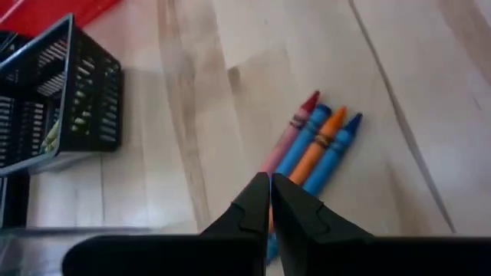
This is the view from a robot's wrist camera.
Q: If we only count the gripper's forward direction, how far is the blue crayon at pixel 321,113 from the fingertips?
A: 3.1 centimeters.
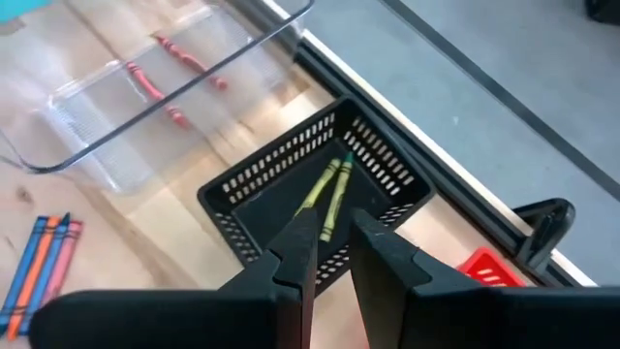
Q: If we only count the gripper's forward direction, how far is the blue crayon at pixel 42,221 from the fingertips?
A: 13.3 centimeters.
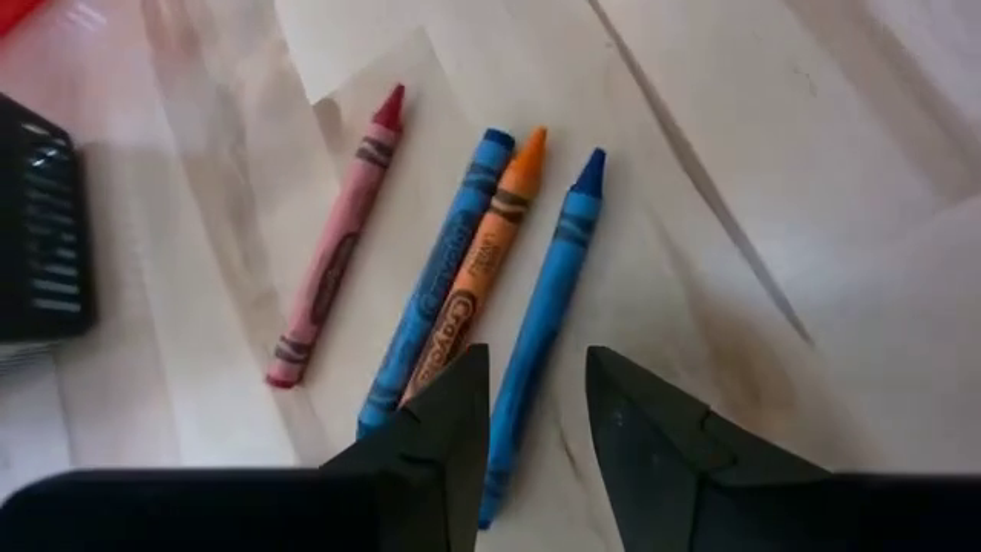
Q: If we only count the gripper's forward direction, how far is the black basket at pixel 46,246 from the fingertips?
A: 6.9 centimeters.
